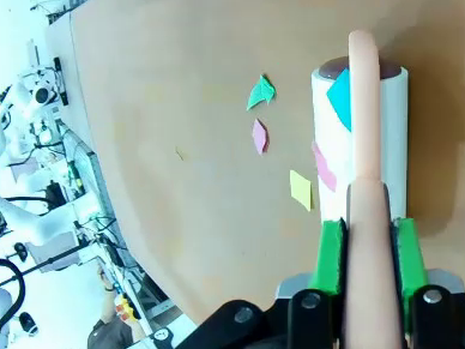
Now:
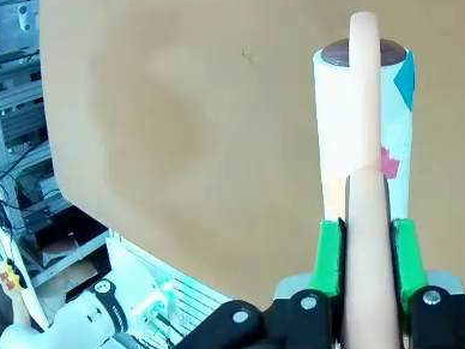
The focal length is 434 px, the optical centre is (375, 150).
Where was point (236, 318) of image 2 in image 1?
on the gripper
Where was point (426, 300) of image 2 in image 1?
on the gripper
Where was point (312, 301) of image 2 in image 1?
on the gripper
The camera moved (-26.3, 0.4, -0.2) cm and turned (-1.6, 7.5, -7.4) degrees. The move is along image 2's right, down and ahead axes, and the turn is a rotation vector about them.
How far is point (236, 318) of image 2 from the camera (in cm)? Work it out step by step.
Same point in image 1: it moves with the camera, so can't triangulate
Depth by eye ≈ 10.9 cm
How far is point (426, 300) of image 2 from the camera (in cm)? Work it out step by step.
Same point in image 1: it moves with the camera, so can't triangulate
Depth by eye ≈ 11.6 cm
